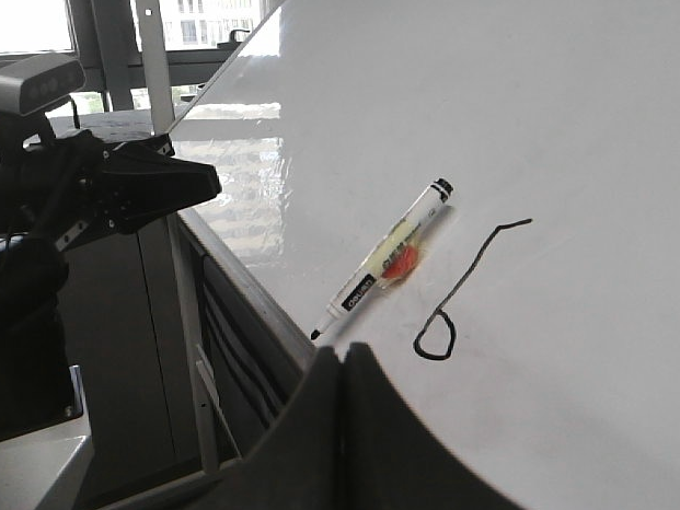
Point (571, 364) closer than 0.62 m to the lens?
Yes

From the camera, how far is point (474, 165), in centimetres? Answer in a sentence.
The estimated depth of point (474, 165) from the camera is 38.9 cm.

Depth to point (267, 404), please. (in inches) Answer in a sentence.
The estimated depth of point (267, 404) from the camera is 18.3 in.

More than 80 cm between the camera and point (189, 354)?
Yes

